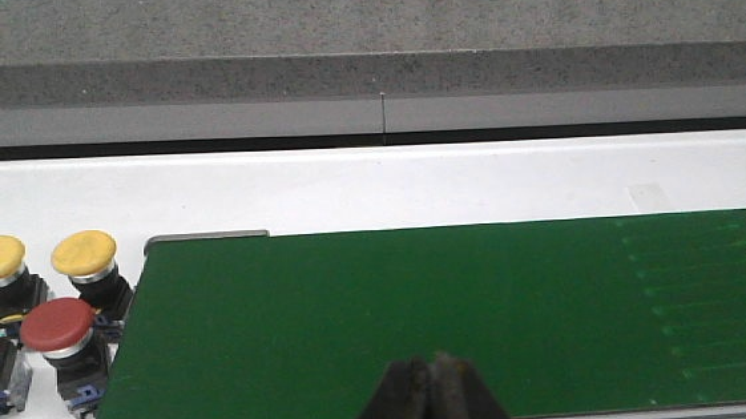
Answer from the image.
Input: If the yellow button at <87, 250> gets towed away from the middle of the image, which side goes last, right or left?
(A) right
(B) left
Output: A
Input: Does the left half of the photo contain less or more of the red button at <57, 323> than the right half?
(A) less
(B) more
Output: B
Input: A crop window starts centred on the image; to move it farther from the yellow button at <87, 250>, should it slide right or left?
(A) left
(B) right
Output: B
